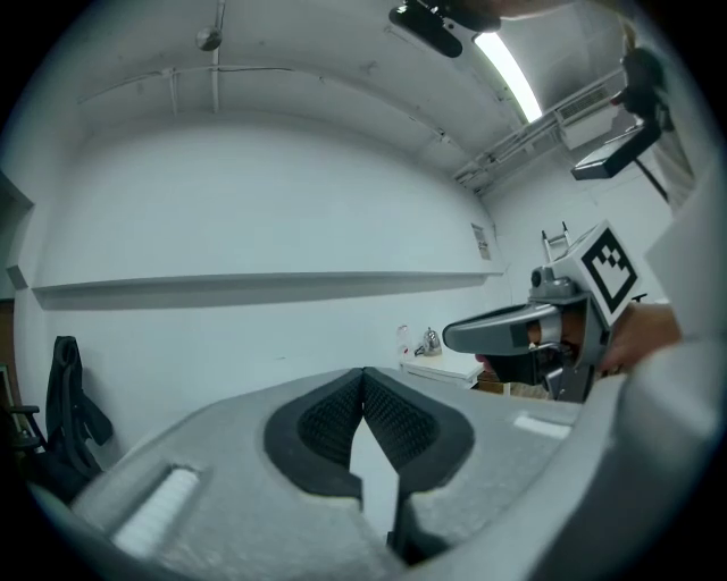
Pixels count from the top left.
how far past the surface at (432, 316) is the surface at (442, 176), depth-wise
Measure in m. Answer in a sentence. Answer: Depth difference is 0.74 m.
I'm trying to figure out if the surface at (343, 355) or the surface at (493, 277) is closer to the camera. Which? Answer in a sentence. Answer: The surface at (343, 355) is nearer the lens.
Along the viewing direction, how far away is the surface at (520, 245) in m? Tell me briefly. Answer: About 2.34 m from the camera.
